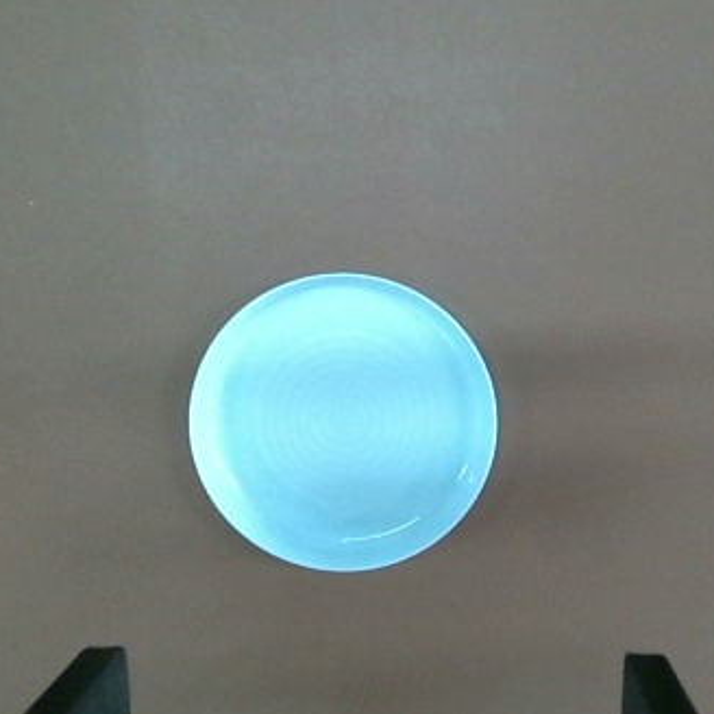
How far apart are the fingertips and the light blue plate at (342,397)?
[A] 360 millimeters [B] 46 millimeters [C] 92 millimeters [D] 182 millimeters

A

